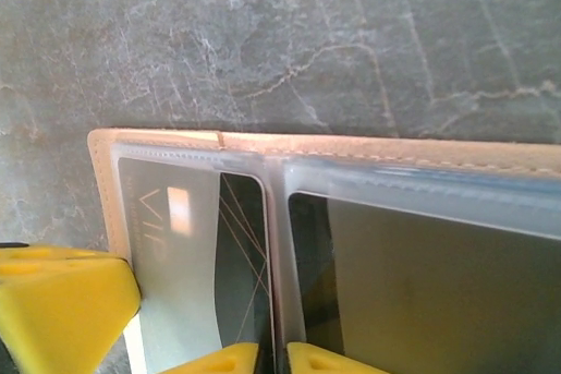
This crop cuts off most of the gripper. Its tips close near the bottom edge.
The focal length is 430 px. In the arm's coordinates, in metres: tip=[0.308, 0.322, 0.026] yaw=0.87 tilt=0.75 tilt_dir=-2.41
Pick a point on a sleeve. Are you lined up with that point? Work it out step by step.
Sleeve: pixel (441, 188)
Where the gripper would land if it went straight down: (272, 360)
Offset right in the image ≈ 0.029 m
Offset up in the image ≈ 0.046 m
Image right, in the arm's axes = (cos(yaw), sin(yaw)) = (cos(0.87), sin(0.87)) = (0.645, 0.764)
Image up, in the arm's axes = (-sin(yaw), cos(yaw)) = (-0.764, 0.645)
Move = offset right * image right + offset up * image up = 0.029 * (0.645, 0.764) + 0.046 * (-0.764, 0.645) = (-0.016, 0.052) m
Goal = tip + move = (0.308, 0.322) + (-0.016, 0.052) = (0.292, 0.374) m
Distance to move = sqrt((-0.016)^2 + 0.052^2) = 0.054 m
Lined up (within 0.02 m)? 0.054 >= 0.02, so no
